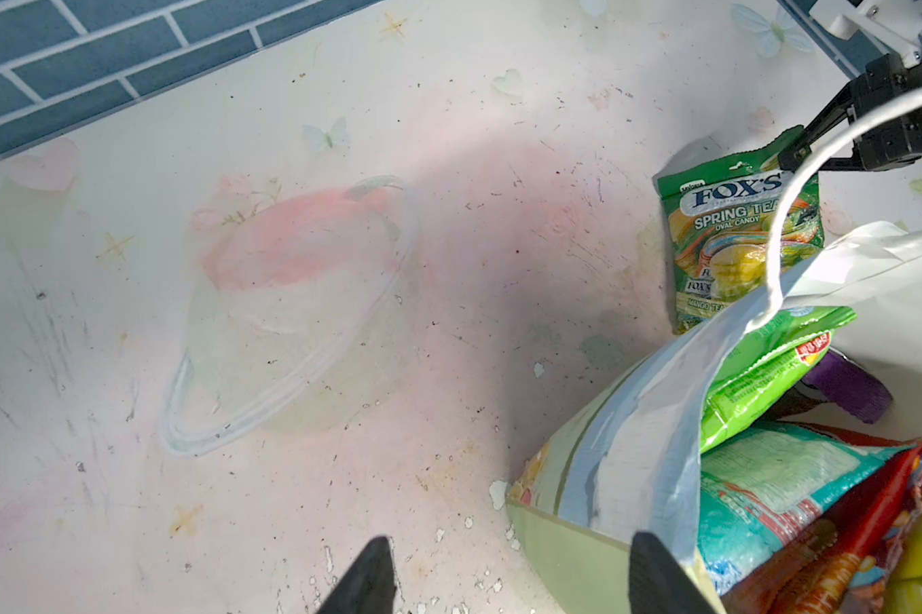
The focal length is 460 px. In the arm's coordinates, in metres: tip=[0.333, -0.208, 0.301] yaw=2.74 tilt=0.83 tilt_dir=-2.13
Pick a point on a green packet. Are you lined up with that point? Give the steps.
Green packet: pixel (773, 357)
Spot straight below the gripper: (449, 482)
Offset right in the image ≈ 0.157 m
Offset up in the image ≈ 0.062 m
Image right, in the arm's axes = (cos(yaw), sin(yaw)) = (cos(2.74), sin(2.74)) = (-0.920, 0.391)
Image up, in the arm's axes = (-sin(yaw), cos(yaw)) = (-0.391, -0.920)
Move = offset right * image right + offset up * image up = 0.157 * (-0.920, 0.391) + 0.062 * (-0.391, -0.920) = (-0.169, 0.004) m
New position = tip + move = (0.333, -0.208) + (-0.169, 0.004) = (0.164, -0.204) m
Length of the move = sqrt((-0.169)^2 + 0.004^2) = 0.169 m
Lined up (within 0.02 m)? 0.169 >= 0.02, so no
